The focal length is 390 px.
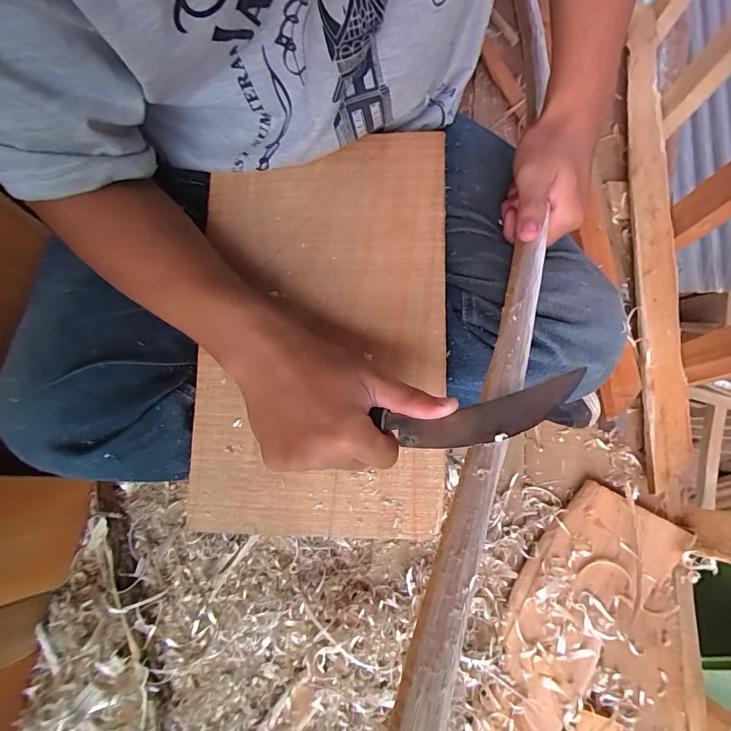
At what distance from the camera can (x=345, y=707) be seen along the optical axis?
0.401 m

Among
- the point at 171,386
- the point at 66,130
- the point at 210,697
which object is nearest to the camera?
the point at 66,130

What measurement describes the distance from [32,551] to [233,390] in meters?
0.257

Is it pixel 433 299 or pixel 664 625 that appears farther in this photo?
pixel 664 625

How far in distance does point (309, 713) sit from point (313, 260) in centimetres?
45.2

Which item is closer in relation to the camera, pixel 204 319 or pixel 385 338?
pixel 204 319

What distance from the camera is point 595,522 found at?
45.3 centimetres

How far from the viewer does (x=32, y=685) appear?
15.25 inches

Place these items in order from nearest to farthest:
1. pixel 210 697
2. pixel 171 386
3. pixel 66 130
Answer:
pixel 66 130 → pixel 171 386 → pixel 210 697

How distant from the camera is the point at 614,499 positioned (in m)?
0.461

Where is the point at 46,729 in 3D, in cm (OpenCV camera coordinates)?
(-31.3, 35.7, 38.6)

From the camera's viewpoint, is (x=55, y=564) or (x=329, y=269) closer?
(x=329, y=269)

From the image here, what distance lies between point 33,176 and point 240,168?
0.459 feet

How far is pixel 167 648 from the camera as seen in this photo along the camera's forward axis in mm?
412

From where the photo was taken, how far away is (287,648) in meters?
0.423

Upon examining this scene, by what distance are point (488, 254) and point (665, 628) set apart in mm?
460

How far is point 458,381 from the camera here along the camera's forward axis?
321 mm

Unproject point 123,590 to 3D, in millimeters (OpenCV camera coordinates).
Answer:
(-260, 241, 421)

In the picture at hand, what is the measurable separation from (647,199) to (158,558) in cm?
78.3

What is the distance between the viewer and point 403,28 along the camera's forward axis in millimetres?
251

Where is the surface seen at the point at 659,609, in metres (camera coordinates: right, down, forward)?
(0.330, 0.273, 0.441)

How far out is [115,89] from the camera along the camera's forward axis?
0.788ft

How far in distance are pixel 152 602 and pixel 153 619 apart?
21mm
